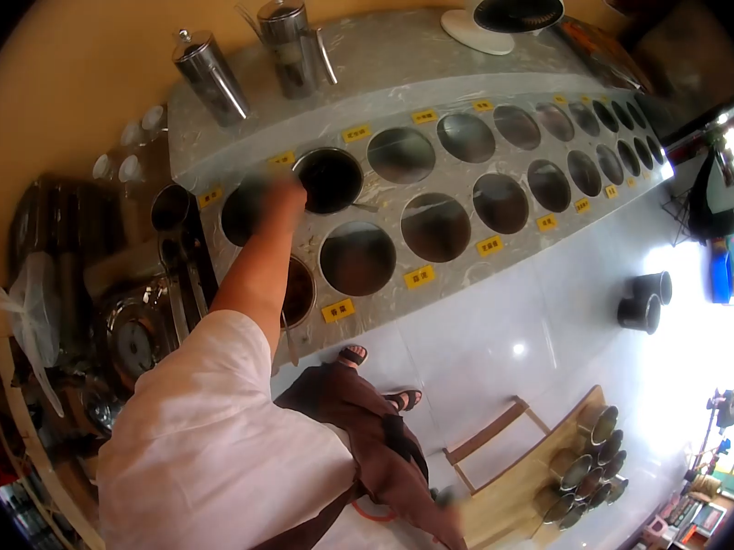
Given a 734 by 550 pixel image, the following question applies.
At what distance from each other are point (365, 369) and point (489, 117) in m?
1.070

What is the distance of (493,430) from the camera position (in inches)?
46.81

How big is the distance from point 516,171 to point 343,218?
0.425m

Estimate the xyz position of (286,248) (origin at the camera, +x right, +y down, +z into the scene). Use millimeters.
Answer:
(-115, -38, 394)

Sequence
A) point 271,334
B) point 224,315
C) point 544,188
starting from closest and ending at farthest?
1. point 224,315
2. point 271,334
3. point 544,188

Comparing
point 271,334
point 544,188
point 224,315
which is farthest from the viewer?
point 544,188

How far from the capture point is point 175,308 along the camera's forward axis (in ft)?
1.374

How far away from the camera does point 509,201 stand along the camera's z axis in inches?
30.56

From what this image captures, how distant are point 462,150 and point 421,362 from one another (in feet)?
3.038

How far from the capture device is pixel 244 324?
237mm

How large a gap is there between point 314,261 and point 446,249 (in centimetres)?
36.5

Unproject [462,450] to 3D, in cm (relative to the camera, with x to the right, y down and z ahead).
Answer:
(48.6, 89.1, 118.3)

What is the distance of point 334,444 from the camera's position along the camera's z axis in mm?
187

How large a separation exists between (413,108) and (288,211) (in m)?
0.391

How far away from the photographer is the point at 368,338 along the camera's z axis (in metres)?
1.221

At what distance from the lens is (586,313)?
54.26 inches

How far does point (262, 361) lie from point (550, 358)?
5.828 ft

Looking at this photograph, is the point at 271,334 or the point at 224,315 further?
the point at 271,334

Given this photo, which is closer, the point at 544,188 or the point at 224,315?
the point at 224,315

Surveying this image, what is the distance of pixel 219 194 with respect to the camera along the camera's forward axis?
0.534 metres

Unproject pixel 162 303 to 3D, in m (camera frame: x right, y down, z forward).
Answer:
(-0.363, 0.049, 0.406)

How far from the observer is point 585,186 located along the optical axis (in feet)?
2.505
